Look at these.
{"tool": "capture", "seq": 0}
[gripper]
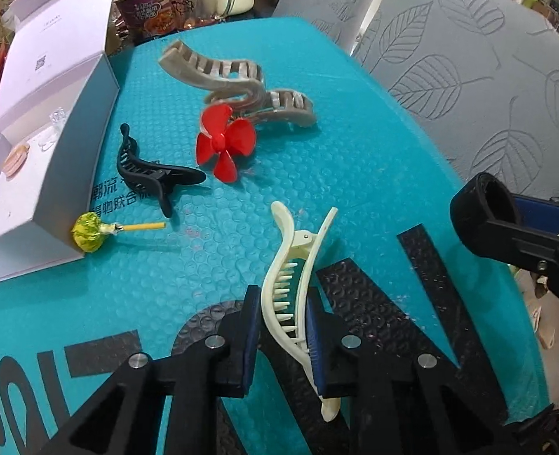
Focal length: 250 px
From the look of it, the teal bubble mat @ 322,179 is 17.4 centimetres from the camera.
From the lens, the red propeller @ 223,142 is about 15.6 centimetres away.
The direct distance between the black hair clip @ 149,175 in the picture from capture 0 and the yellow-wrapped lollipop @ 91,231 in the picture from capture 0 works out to 5.4 centimetres.
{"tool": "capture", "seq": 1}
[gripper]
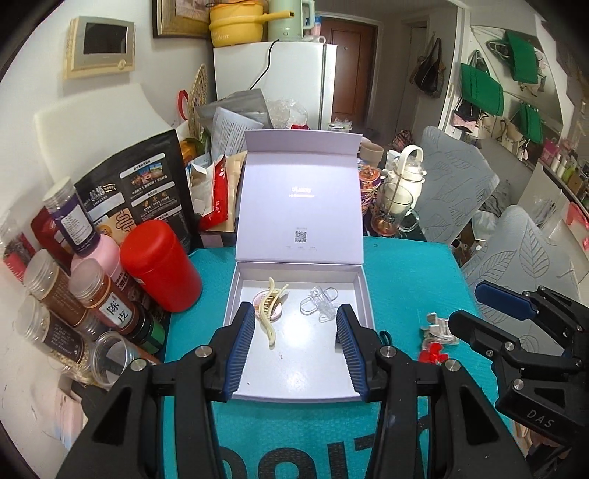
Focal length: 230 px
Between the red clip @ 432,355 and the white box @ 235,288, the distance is 35.7 centimetres.
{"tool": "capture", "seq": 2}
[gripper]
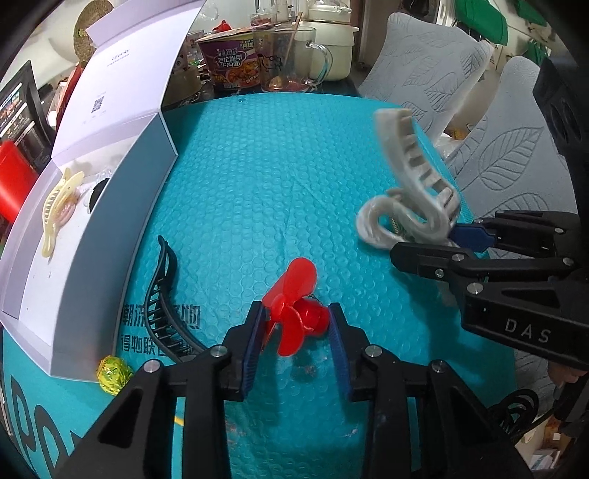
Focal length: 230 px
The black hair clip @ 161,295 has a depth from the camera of 11.6 centimetres.
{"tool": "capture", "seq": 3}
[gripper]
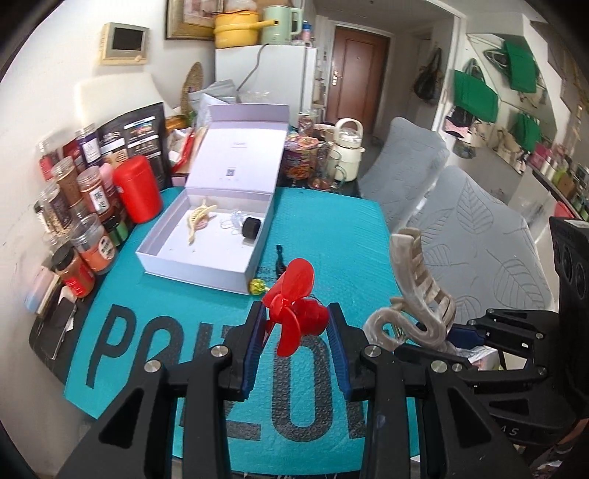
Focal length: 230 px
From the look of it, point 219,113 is 51.3 centimetres from the camera.
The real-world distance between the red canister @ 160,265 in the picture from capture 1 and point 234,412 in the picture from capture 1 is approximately 24.3 centimetres.
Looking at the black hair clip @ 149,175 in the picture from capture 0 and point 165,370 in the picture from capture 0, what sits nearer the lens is point 165,370 in the picture from capture 0.
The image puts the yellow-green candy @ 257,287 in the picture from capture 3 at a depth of 36.1 centimetres.
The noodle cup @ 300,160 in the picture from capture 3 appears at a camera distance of 61.0 centimetres.
